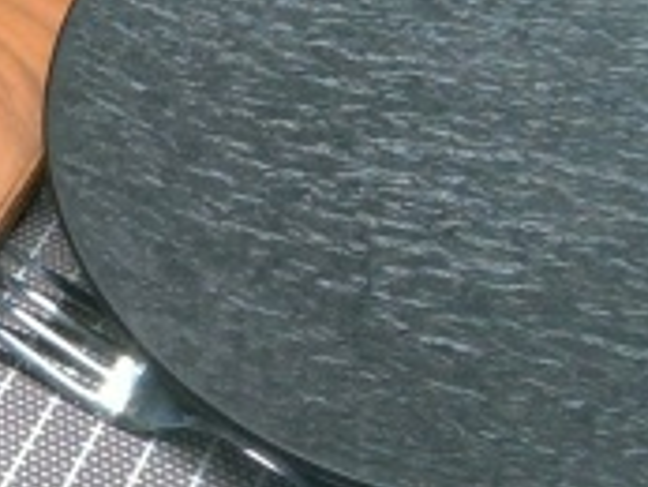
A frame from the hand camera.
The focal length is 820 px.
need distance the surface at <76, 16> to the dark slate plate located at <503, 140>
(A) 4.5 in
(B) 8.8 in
A
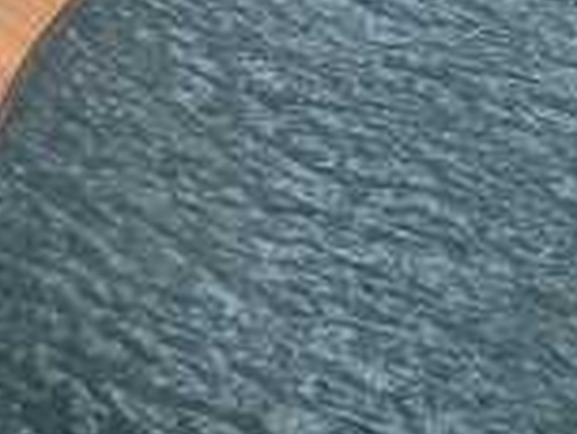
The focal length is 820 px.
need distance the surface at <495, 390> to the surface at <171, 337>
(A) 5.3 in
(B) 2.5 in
B
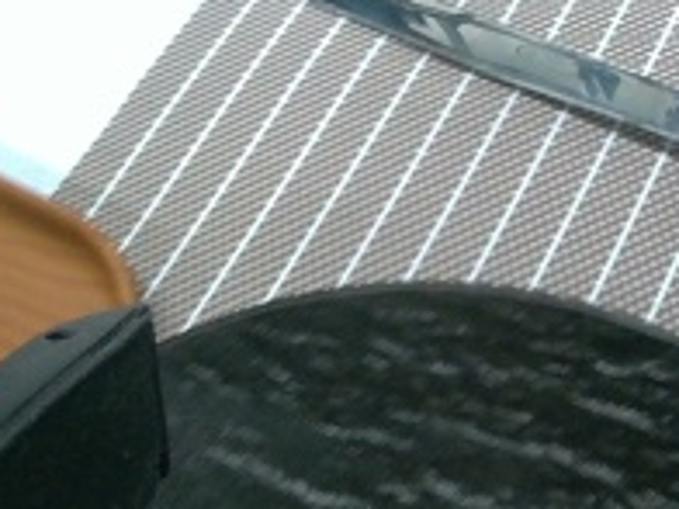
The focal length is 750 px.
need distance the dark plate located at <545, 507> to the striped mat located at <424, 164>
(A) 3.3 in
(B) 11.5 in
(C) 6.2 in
A
